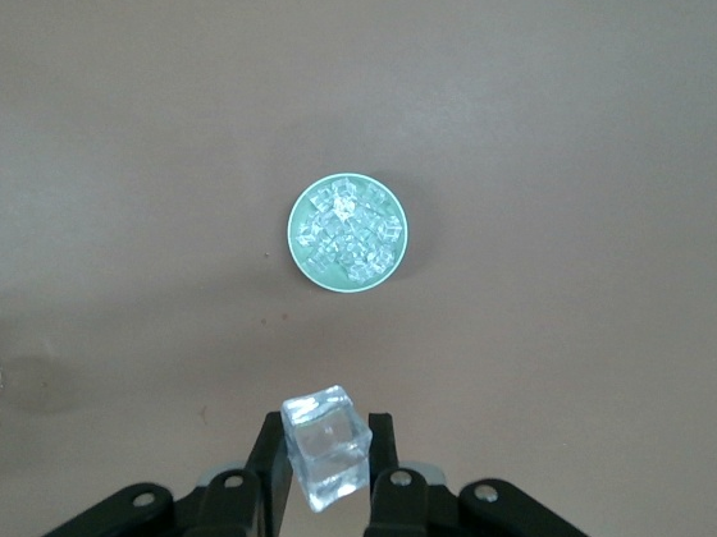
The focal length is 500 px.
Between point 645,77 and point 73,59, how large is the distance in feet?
2.21

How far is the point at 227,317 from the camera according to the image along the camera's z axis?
63.1cm

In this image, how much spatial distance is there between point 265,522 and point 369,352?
513 millimetres

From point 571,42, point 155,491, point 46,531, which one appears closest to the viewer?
point 155,491

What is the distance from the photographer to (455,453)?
2.160ft

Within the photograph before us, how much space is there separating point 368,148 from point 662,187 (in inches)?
14.11

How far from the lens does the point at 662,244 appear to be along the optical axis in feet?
1.98

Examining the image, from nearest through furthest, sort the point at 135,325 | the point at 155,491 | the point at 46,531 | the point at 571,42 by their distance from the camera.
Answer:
the point at 155,491, the point at 571,42, the point at 135,325, the point at 46,531

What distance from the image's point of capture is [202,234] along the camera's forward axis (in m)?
0.61

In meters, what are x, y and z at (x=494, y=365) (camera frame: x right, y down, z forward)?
(0.174, 0.124, 0.635)

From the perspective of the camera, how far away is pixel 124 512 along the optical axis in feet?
0.34

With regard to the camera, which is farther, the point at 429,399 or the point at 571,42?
the point at 429,399

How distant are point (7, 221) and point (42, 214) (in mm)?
48

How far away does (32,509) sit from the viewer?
687mm

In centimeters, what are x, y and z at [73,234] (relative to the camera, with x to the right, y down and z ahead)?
(-35.6, -4.2, 61.6)

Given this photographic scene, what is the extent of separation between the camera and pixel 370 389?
644 millimetres

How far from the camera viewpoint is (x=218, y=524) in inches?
3.83

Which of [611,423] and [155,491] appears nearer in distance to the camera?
[155,491]

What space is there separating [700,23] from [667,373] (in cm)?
42.4

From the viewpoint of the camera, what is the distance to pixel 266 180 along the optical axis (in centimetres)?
59.9

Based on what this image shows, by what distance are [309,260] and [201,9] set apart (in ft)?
1.04

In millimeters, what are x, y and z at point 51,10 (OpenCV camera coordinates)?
(-358, -301, 568)

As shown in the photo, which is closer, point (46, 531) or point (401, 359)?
point (401, 359)
